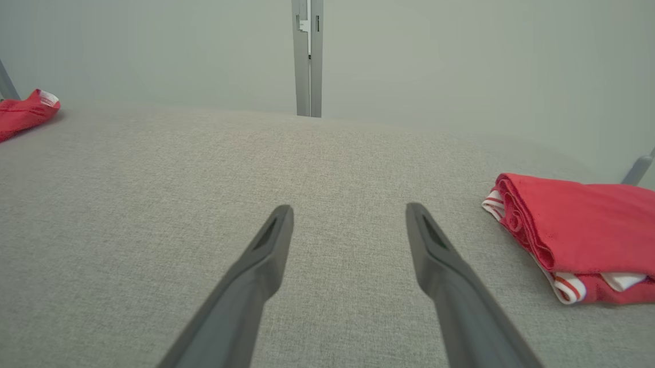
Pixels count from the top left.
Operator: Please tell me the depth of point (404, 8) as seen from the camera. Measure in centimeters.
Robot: 66.8
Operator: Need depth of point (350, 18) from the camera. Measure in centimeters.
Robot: 69.9
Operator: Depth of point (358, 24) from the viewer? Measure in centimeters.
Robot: 70.4
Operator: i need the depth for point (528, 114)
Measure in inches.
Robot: 29.4
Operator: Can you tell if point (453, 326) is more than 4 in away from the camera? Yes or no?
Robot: No.
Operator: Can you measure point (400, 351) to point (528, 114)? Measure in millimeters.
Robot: 815
